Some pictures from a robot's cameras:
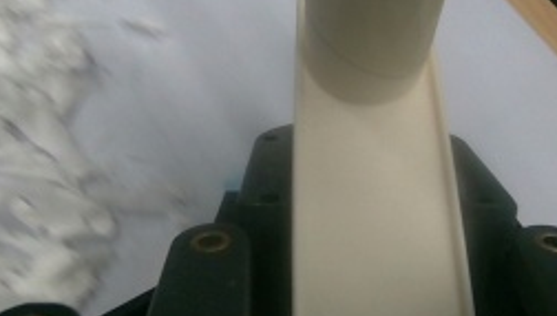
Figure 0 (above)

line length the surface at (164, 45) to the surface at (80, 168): 7.1 centimetres
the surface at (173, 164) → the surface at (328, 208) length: 12.5 centimetres
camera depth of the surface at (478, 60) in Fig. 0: 29.6 centimetres
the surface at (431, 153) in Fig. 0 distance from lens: 8.4 centimetres
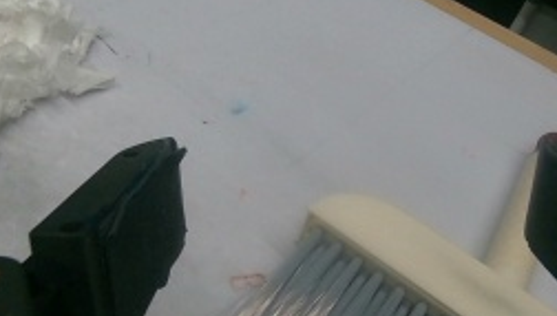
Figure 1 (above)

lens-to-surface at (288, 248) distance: 20.3 centimetres
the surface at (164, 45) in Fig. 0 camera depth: 22.1 centimetres
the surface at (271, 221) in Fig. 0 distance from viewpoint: 8.1 centimetres
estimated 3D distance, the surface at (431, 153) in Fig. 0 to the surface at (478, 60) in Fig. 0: 24.2 centimetres
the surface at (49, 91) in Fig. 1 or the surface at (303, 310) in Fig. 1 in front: The surface at (303, 310) in Fig. 1
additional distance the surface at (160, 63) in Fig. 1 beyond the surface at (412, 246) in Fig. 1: 8.8 centimetres
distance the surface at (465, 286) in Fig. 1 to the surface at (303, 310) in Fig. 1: 6.4 centimetres
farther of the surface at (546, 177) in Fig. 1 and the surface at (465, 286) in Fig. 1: The surface at (465, 286) in Fig. 1
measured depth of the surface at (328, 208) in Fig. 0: 8.0 centimetres
